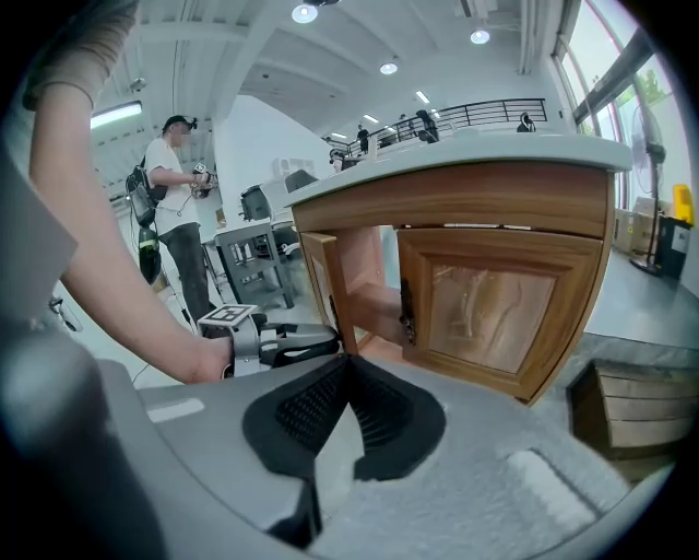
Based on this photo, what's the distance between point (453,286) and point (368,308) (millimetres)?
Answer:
314 mm.
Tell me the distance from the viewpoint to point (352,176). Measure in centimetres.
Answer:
22.9 cm.
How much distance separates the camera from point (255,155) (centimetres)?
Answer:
248.9 cm.
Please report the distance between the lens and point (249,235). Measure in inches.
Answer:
40.5 in.
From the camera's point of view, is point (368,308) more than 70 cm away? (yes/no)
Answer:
No.
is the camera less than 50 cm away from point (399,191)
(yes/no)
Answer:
Yes.
